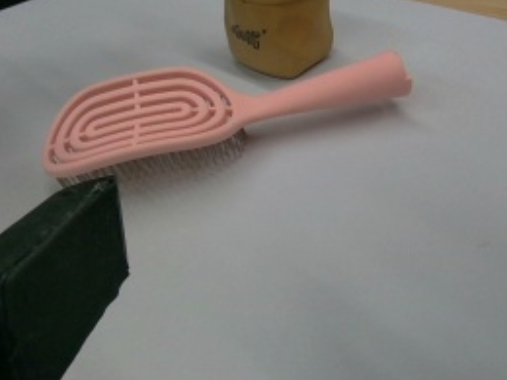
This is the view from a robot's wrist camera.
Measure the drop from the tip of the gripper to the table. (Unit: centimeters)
8.5 cm

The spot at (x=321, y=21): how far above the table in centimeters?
3.6 cm

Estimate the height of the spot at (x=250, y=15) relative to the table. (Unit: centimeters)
5.0 cm

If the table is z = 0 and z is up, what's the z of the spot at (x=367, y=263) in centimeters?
0.0 cm

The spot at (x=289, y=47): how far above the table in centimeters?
2.7 cm

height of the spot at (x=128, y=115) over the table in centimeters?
3.4 cm

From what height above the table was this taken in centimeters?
16.5 cm

